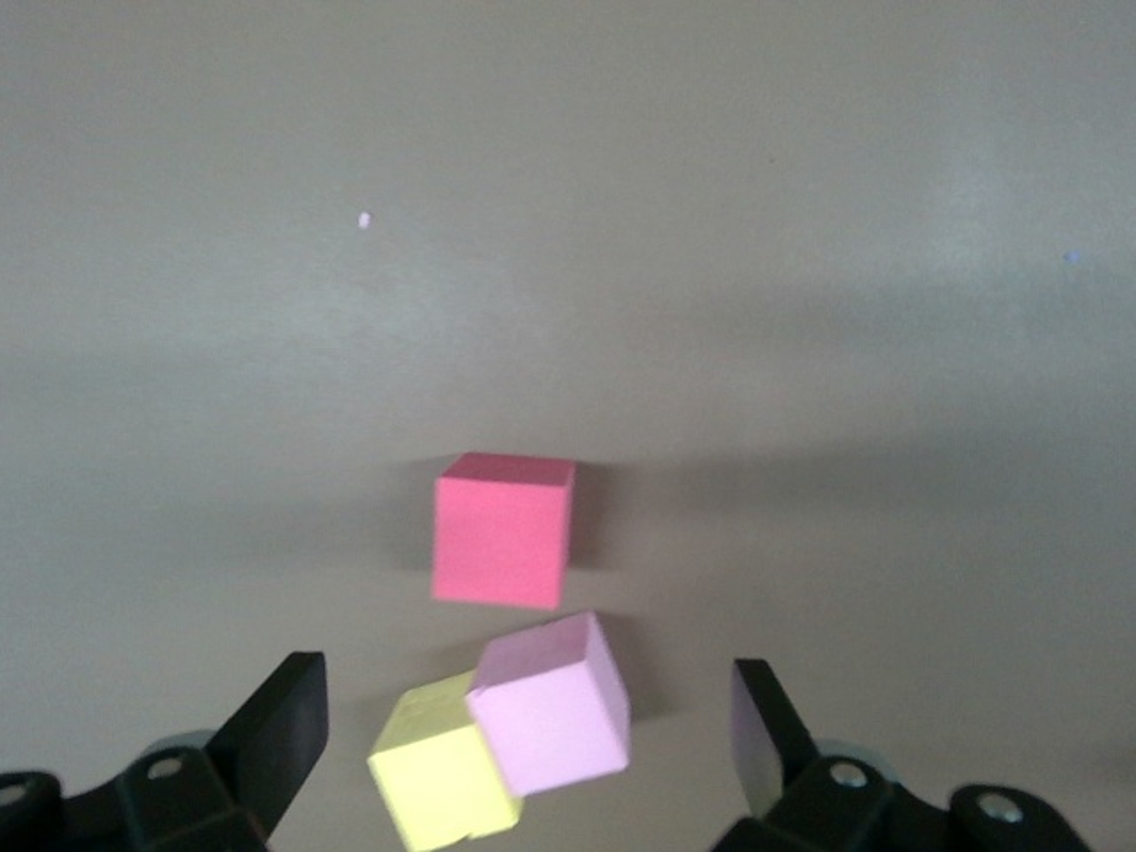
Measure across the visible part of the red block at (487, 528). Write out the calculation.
Real size ≈ 6.2 cm
Opposite edges: (435, 524), (568, 535)
Size in pixels = sqrt((568 - 435)^2 + (535 - 524)^2) = 133 px
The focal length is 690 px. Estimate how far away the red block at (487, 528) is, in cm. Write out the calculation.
Depth = focal length * real size / size in pixels = 690 * 6.2 / 133 = 32.2 cm
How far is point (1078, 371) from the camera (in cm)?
34.8
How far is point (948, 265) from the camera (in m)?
0.344
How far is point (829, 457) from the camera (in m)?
0.364
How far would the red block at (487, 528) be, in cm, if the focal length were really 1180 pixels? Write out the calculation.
Depth = focal length * real size / size in pixels = 1180 * 6.2 / 133 = 55.0 cm
